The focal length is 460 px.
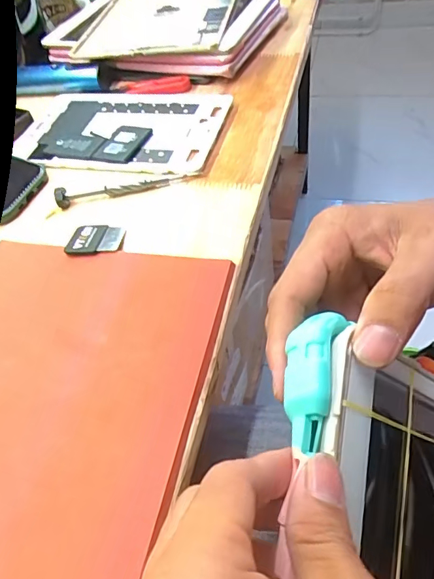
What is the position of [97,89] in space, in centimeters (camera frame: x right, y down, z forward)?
(-13.0, -21.7, 49.5)

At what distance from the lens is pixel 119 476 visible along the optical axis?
0.239 meters

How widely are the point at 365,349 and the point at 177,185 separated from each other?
0.837 feet

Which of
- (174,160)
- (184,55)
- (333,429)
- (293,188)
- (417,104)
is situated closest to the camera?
(333,429)

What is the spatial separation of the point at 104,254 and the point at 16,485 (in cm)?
16.4

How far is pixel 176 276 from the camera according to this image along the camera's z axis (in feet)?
1.050

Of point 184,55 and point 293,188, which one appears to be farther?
point 293,188

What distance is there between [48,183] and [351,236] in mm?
304

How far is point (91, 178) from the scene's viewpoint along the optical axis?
41.4cm

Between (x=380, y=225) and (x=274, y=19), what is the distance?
0.422m

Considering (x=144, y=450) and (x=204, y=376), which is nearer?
(x=144, y=450)

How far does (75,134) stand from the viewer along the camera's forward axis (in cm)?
44.3

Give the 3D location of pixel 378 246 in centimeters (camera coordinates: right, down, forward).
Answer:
(7.6, -2.0, 21.3)

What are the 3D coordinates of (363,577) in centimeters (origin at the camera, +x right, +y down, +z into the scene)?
(3.9, 7.8, 12.3)

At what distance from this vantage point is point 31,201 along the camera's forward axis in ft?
1.307

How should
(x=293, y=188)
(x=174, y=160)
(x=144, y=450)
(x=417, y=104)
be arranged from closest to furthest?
(x=144, y=450) → (x=174, y=160) → (x=293, y=188) → (x=417, y=104)

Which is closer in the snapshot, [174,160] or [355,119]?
[174,160]

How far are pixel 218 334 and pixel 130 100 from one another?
0.307 meters

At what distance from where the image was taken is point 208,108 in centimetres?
45.2

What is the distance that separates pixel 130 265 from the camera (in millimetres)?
332

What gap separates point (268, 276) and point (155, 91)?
0.584 meters

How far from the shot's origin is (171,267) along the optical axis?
1.069ft

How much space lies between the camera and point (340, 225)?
0.215 meters
